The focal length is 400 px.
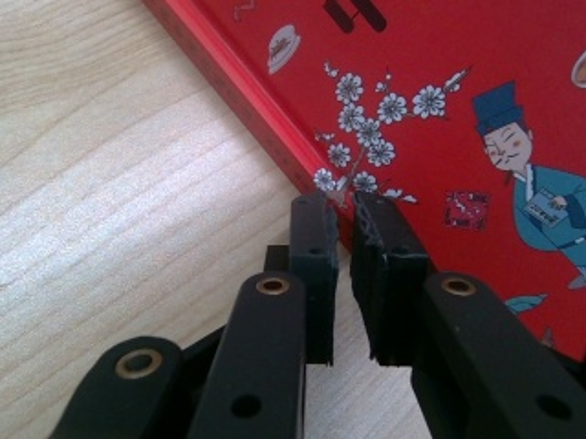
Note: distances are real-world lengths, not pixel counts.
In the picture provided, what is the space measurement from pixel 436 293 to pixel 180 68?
0.093 m

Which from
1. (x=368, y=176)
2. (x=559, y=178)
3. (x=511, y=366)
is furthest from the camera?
(x=368, y=176)

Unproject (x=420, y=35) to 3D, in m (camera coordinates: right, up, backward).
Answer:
(0.025, 0.036, -0.076)

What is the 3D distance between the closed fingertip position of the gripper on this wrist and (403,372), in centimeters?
4.6

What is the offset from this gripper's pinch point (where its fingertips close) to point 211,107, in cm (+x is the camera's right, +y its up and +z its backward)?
(-3.5, 3.4, -0.3)

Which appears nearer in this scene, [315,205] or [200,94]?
[315,205]

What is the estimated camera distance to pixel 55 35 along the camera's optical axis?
105 millimetres

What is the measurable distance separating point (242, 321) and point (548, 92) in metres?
0.065

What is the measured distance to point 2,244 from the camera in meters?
0.089

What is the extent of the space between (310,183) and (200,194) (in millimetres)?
30

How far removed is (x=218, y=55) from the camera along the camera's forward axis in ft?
0.351

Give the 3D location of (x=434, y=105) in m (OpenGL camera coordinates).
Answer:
(0.029, 0.023, -0.081)

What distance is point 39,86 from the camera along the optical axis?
0.328 ft

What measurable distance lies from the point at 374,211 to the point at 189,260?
4.8 cm

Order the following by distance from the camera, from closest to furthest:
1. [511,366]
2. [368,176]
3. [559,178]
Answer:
[511,366]
[559,178]
[368,176]

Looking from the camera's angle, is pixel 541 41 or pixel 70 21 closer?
pixel 541 41

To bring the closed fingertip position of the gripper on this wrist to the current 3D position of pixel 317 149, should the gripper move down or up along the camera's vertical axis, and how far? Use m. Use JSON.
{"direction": "up", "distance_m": 0.020}

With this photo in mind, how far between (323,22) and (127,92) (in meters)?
0.055

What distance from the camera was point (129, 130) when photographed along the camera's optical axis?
10.5 centimetres

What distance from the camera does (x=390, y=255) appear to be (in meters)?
0.072

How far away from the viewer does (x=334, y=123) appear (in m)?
0.103

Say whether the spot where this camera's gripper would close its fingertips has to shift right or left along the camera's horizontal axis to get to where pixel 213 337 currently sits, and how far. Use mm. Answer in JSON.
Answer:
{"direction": "left", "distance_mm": 26}

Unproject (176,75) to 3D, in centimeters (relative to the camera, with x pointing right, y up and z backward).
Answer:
(-3.3, 4.1, -11.3)

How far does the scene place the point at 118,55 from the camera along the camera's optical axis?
0.109 m

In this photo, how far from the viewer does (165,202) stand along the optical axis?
10.3cm

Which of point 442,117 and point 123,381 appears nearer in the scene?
point 123,381

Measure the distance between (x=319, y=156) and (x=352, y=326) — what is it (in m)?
0.048
